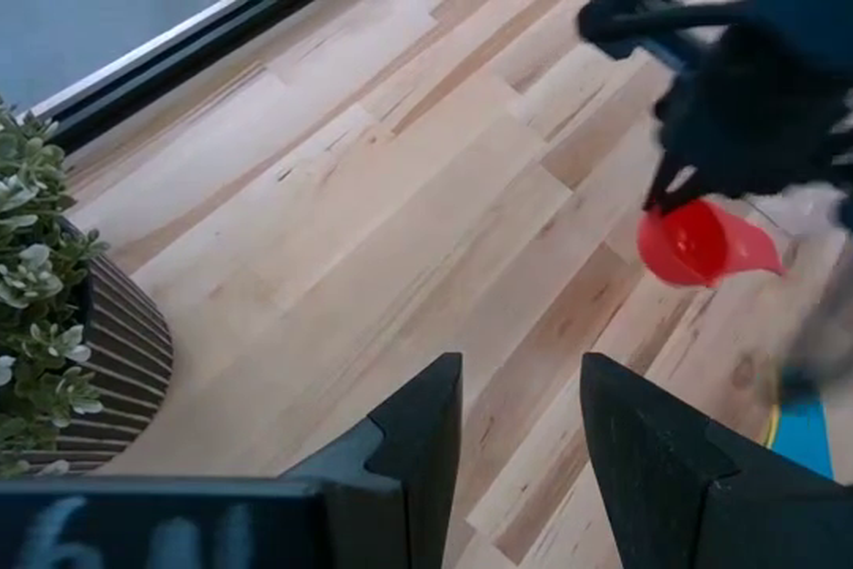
Q1. Distance, please: fingertips to the potted plant @ (73, 350).
(A) 15.9 centimeters
(B) 30.2 centimeters
A1. (A)

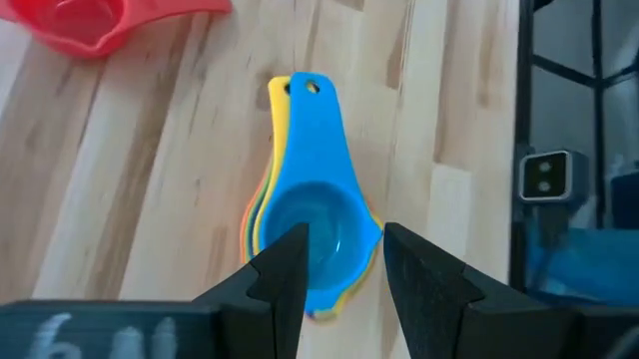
Q2. Distance, please: fingertips to the separate red cup @ (83, 26).
(A) 22.7 centimeters
(B) 10.6 centimeters
(C) 5.0 centimeters
A2. (A)

